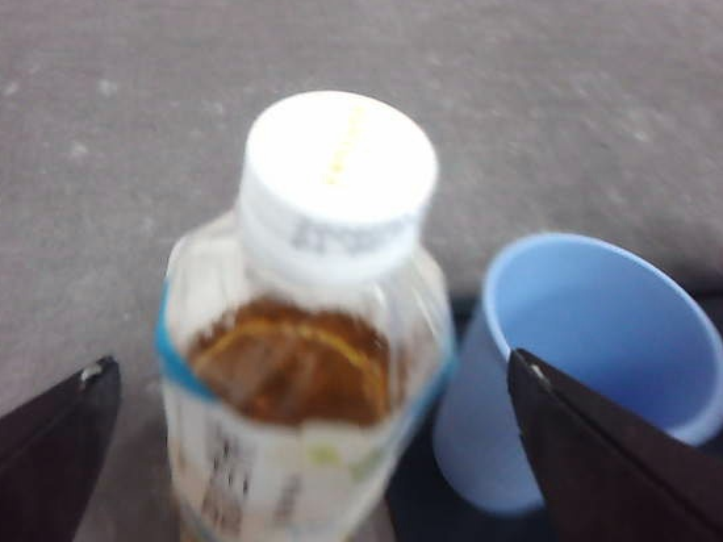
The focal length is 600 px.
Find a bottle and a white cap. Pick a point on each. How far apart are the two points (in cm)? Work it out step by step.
Bottle: pixel (306, 358), depth ≈ 11.6 cm
White cap: pixel (339, 169), depth ≈ 10.3 cm
Offset in the image plane ≈ 3.6 cm
Depth offset = 11.6 − 10.3 = 1.3 cm
Distance = √(offset in the image plane² + depth offset²) = √(3.6² + 1.3²) = 3.8 cm
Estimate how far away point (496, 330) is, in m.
0.195
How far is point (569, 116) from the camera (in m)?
0.488
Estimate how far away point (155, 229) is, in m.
0.353
